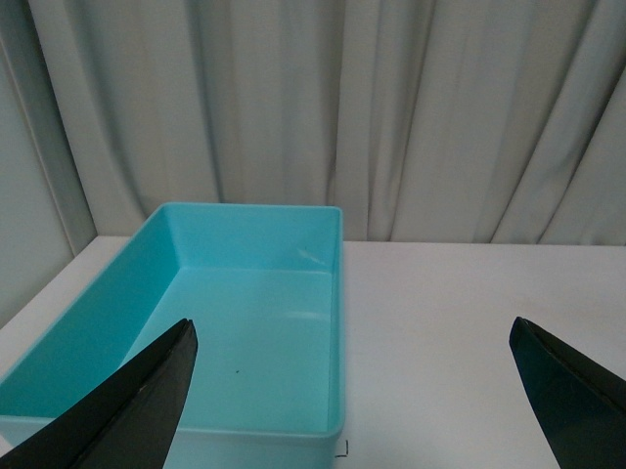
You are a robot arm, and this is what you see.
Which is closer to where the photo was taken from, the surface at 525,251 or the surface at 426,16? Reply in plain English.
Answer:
Comparing the surface at 525,251 and the surface at 426,16, the smaller distance from the camera belongs to the surface at 426,16.
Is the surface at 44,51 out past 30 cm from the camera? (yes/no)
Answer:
Yes
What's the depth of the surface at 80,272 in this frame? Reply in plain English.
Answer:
Seen from the camera, the surface at 80,272 lies at a depth of 55.7 cm.
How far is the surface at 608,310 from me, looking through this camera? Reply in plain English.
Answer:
The surface at 608,310 has a depth from the camera of 49.3 cm.
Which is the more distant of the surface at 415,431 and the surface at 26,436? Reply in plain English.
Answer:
Of the surface at 415,431 and the surface at 26,436, the one farther from the camera is the surface at 415,431.
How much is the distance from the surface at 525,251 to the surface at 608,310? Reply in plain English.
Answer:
In the real scene, the surface at 525,251 and the surface at 608,310 are separated by 14.2 cm, point to point.
